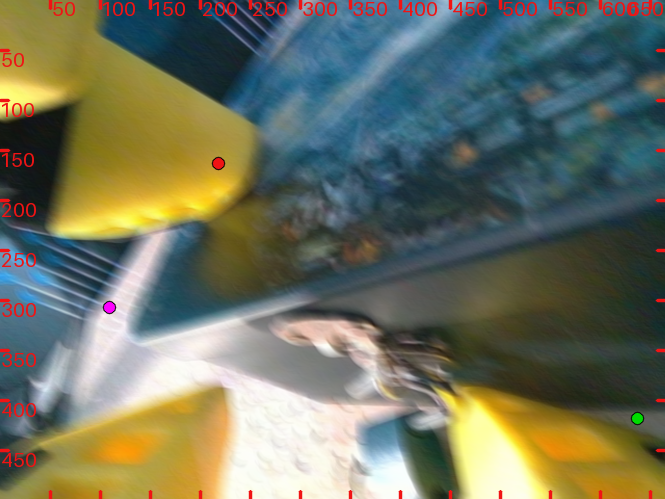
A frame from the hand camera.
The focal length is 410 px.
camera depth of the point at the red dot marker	0.10 meters.
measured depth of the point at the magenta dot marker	0.56 meters.
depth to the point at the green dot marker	0.09 meters.
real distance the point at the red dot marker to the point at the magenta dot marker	0.55 meters.
